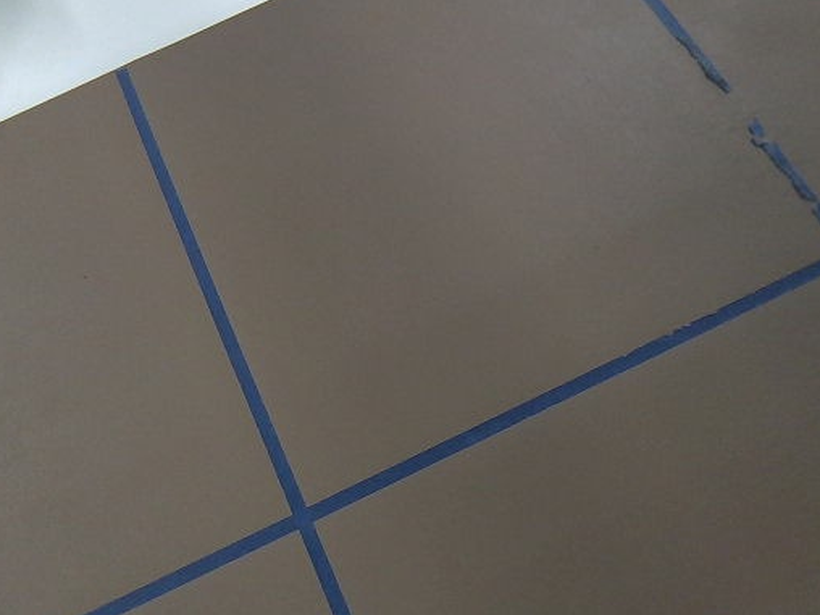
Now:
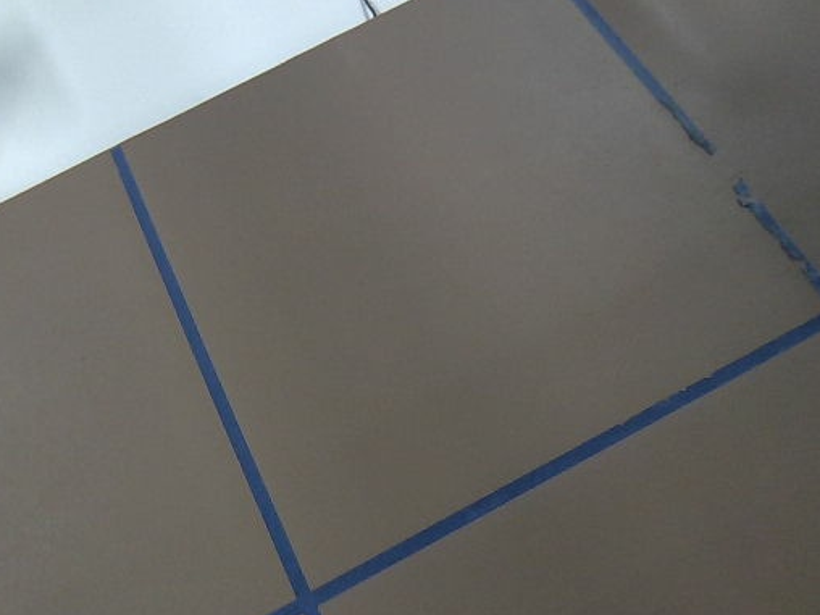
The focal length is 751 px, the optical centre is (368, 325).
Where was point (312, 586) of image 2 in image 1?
[308, 503]
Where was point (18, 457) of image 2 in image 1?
[16, 371]
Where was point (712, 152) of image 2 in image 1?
[728, 91]
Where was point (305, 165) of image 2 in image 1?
[314, 91]
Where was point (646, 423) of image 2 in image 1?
[648, 356]
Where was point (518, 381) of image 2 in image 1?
[522, 311]
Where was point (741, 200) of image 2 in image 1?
[755, 140]
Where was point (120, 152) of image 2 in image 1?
[125, 73]
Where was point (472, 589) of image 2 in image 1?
[467, 512]
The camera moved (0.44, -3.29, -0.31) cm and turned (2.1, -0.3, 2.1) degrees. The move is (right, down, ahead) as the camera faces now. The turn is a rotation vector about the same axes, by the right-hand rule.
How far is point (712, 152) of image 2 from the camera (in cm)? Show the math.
Same point in image 1: (728, 91)
Lens distortion: small
Without the rotation = (728, 91) rotated by (-2.1, 0.3, -2.1) degrees = (721, 107)
Shift in y = 107 − 152 = -45 px
Pixels from centre = 107 − 325 = -218 px
Depth = (focal length × move down − pixels from centre × move ahead) / shift = (751 × (-3.29) − (-218) × (-0.31)) / (-45) = (-2470.79 − 67.58) / (-45) = -2538.37 / (-45) = 56.4 cm
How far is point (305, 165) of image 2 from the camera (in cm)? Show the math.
Same point in image 1: (314, 91)
Lens distortion: small
Without the rotation = (314, 91) rotated by (-2.1, 0.3, -2.1) degrees = (311, 123)
Shift in y = 123 − 165 = -42 px
Pixels from centre = 123 − 325 = -202 px
Depth = (focal length × move down − pixels from centre × move ahead) / shift = (751 × (-3.29) − (-202) × (-0.31)) / (-42) = (-2470.79 − 62.62) / (-42) = -2533.41 / (-42) = 60.3 cm
